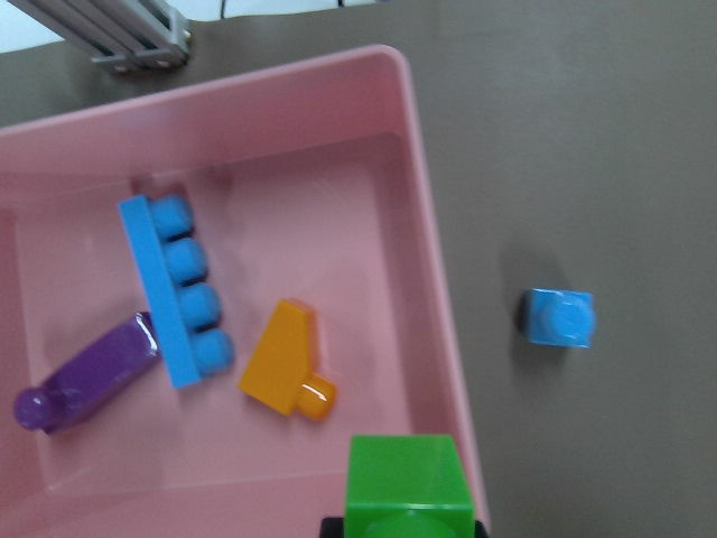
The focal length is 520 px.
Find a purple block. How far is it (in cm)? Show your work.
Location: (105, 367)
Edge pixels: (74, 356), (105, 402)
Size in pixels = √((105 - 74)² + (402 - 356)²) = 55 px
Physical size ≈ 3.6 cm
Distance from the camera = focal length × physical size / size in pixels = 520 × 3.6 / 55 = 34.0 cm
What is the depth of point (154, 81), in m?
0.38
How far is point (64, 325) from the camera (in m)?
0.38
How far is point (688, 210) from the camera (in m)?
0.32
